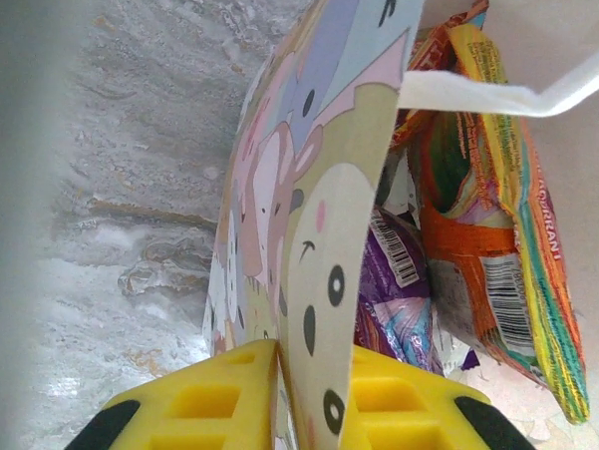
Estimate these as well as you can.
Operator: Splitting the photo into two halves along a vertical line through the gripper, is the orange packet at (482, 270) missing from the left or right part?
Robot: left
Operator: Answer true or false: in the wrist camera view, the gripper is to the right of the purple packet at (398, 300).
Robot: false
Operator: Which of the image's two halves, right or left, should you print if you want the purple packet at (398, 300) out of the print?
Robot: left
